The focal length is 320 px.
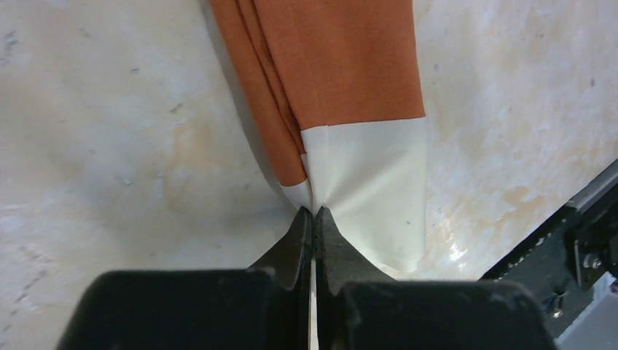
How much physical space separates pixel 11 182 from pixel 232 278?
0.378 feet

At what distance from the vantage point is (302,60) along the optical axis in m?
0.131

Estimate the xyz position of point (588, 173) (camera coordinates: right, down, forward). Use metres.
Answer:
(0.231, -0.001, 0.262)

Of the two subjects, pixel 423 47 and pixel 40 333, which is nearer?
pixel 40 333

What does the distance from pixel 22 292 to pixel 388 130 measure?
6.27 inches

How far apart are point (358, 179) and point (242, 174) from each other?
55mm

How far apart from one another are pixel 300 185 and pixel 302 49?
58 millimetres

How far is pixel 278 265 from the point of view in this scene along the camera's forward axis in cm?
8.2

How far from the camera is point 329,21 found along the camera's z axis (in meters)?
0.133

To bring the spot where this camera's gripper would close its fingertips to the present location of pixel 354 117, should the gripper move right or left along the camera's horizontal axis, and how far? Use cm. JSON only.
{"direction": "right", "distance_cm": 1.9}

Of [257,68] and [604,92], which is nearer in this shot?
[257,68]

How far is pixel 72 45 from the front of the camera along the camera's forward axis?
0.337 ft

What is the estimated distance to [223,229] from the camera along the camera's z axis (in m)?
0.138

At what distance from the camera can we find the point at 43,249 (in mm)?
111

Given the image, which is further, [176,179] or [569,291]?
[569,291]

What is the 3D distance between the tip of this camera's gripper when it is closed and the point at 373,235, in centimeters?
3.7

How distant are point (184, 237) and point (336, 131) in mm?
80

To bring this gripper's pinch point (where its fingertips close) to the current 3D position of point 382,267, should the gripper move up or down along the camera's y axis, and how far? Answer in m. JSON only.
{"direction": "down", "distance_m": 0.034}

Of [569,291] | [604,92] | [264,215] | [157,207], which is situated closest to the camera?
[157,207]

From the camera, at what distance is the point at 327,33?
0.134m

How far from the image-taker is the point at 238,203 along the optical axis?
0.455ft

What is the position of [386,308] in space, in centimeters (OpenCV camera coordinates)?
(0.7, 1.4, 3.2)

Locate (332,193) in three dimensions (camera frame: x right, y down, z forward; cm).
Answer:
(0.9, 0.9, 15.0)

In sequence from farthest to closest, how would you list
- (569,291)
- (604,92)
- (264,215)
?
1. (569,291)
2. (604,92)
3. (264,215)

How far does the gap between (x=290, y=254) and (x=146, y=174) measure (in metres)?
0.069

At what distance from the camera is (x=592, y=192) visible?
0.270 metres

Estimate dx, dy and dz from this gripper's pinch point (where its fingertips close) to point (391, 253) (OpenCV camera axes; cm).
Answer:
(4.3, 2.4, 2.3)
